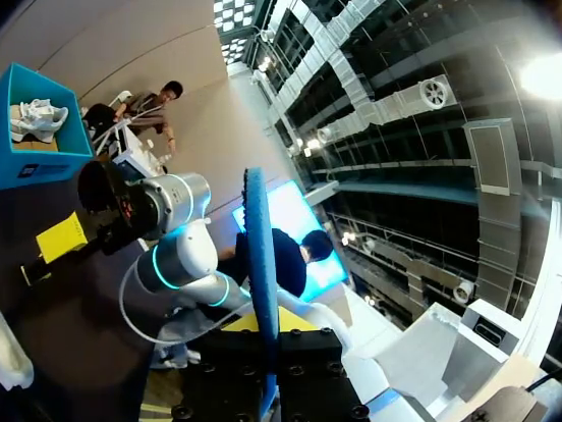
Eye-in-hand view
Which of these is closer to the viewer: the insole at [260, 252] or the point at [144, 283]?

Should be the insole at [260, 252].

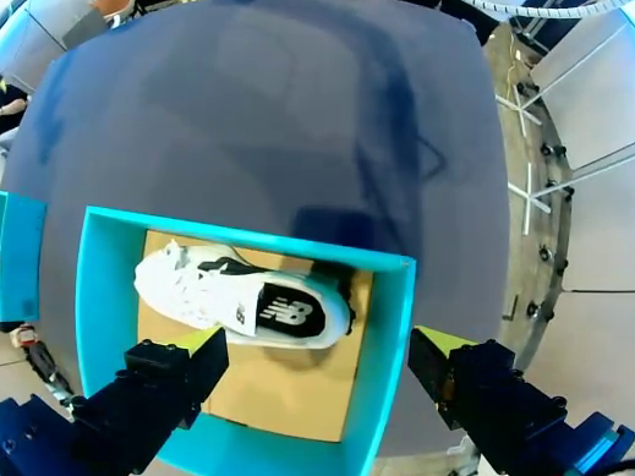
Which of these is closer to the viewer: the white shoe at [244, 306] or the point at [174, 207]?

Should be the white shoe at [244, 306].

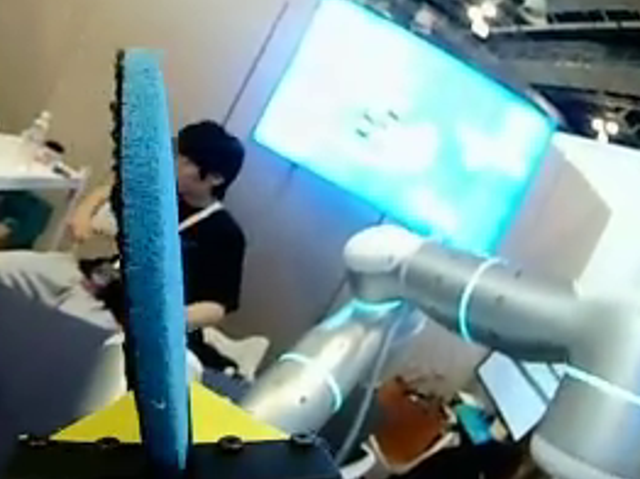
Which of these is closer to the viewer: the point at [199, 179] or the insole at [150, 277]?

Should be the insole at [150, 277].

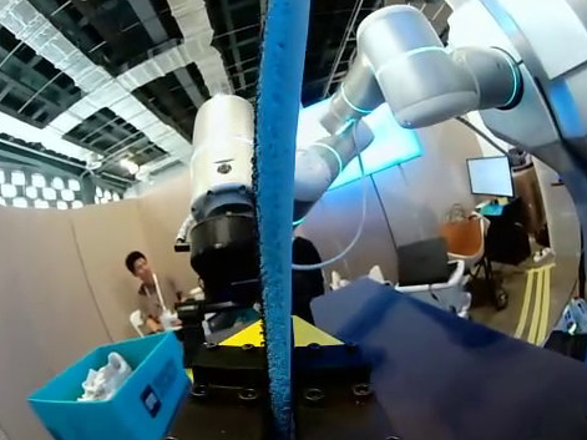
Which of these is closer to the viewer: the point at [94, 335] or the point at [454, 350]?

Should be the point at [454, 350].

